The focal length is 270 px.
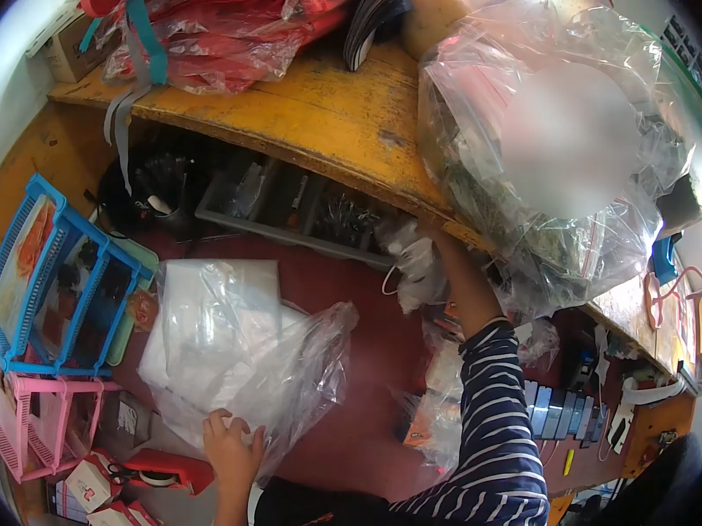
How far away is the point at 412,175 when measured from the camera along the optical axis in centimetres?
19.2

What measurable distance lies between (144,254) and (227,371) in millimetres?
342

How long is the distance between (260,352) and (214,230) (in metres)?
0.316

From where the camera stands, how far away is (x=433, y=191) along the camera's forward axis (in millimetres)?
192

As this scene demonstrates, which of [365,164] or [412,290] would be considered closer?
[365,164]

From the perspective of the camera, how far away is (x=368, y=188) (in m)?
0.193

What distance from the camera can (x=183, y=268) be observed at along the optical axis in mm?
475

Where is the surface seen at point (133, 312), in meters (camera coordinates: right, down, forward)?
(-0.449, 0.104, 0.419)

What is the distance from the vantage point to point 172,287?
0.460m

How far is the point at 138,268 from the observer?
0.444 m

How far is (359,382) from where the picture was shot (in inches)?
20.72

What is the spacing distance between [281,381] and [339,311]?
169 millimetres

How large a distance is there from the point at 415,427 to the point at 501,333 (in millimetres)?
285

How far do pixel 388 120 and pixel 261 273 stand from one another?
41.4 cm

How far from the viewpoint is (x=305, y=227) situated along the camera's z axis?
21.35 inches

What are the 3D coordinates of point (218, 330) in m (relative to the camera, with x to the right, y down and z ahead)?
(-0.261, 0.135, 0.479)

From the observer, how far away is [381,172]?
188mm

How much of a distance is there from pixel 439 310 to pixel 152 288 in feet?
2.103

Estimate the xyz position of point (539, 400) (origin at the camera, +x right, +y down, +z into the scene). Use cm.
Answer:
(54.6, 39.5, 56.5)
